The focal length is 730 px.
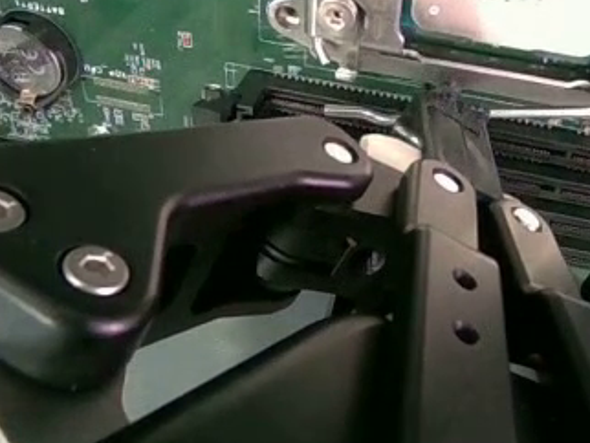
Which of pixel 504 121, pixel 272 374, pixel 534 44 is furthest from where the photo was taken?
pixel 504 121

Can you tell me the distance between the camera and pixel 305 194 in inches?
4.20

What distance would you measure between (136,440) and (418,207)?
56 mm

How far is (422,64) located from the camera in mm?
153

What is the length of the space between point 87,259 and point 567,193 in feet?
0.40

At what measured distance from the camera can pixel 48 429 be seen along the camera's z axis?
0.236 feet

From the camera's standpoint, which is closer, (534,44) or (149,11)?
(534,44)

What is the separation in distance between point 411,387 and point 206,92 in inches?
4.76

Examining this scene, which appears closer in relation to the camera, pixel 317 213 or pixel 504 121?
pixel 317 213

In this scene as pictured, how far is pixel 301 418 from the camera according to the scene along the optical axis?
0.07 meters

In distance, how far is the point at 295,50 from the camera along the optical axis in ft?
0.54

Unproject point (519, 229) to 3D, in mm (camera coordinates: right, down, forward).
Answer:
(38, 1, 119)

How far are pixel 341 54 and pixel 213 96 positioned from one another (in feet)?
0.12

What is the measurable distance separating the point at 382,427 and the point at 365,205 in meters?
0.04

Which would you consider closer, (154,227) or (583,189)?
(154,227)

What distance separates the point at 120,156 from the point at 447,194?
5.1cm

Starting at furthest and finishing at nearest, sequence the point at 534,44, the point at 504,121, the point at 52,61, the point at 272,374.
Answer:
the point at 52,61 → the point at 504,121 → the point at 534,44 → the point at 272,374

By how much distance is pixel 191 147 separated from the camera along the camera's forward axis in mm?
100

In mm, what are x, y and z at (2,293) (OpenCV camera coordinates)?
(-27, 7, 72)

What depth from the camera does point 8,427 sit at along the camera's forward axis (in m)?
0.07

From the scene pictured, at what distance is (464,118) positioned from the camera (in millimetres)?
144

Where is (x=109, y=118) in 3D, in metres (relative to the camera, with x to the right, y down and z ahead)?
(-0.049, -0.028, 0.197)

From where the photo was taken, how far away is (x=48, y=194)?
0.274 feet
